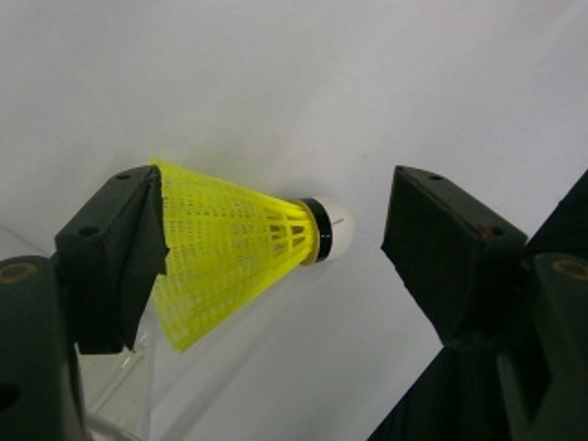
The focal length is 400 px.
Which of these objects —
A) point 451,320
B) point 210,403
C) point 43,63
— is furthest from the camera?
point 210,403

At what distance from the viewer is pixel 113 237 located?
0.073 metres

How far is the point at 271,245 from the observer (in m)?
0.139

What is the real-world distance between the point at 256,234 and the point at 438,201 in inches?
2.50

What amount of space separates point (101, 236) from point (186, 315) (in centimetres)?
6.8

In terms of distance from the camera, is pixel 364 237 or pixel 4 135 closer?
pixel 4 135

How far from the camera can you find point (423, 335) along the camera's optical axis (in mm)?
209

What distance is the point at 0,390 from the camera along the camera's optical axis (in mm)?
48

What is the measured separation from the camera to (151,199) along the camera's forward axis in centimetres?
9.6

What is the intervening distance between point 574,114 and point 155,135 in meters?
0.199

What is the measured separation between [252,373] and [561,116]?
0.193 m

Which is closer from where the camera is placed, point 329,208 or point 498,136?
point 329,208

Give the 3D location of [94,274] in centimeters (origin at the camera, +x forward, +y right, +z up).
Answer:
(7.1, -3.7, -1.0)

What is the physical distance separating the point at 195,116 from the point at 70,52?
0.049m

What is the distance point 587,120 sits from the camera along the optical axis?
0.210 metres

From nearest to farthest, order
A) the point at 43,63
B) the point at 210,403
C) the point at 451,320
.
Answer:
the point at 451,320 < the point at 43,63 < the point at 210,403

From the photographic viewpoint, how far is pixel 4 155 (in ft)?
0.445

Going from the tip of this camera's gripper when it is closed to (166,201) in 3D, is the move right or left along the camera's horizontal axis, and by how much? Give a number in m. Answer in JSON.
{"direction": "left", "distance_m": 0.031}

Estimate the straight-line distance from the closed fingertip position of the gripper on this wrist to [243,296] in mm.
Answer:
45

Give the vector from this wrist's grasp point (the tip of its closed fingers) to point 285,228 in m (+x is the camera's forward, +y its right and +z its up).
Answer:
(0.034, 0.002, -0.007)

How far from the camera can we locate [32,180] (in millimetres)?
140

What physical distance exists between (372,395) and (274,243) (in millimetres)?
115

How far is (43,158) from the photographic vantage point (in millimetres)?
140

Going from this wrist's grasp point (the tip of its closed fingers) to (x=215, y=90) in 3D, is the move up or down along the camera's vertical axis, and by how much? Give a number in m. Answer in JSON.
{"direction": "up", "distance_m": 0.046}

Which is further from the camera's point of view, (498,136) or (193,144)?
(498,136)

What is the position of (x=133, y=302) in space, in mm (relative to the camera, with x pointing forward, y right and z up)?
(83, -35, -18)

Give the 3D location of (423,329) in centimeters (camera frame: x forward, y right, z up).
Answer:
(20.8, 6.5, -5.5)
